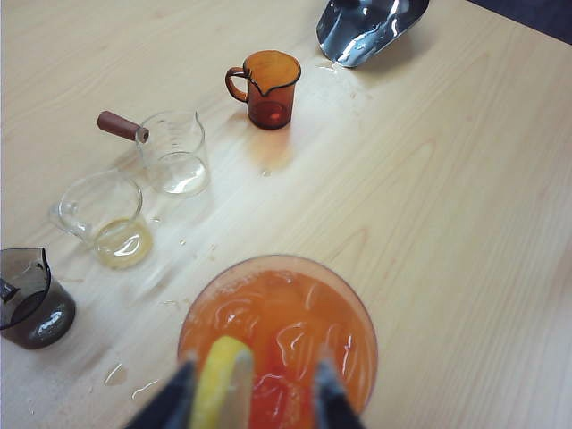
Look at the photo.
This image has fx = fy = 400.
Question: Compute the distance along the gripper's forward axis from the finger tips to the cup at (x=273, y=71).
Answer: 37.8 cm.

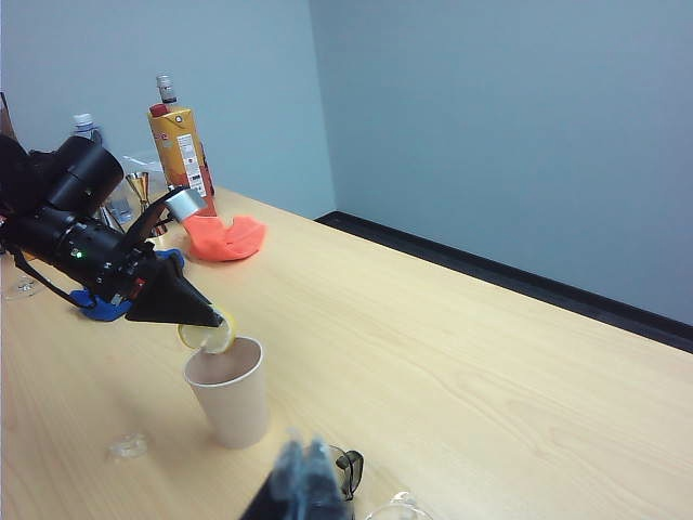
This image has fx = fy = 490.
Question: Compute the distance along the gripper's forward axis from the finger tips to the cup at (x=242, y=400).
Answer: 26.4 cm.

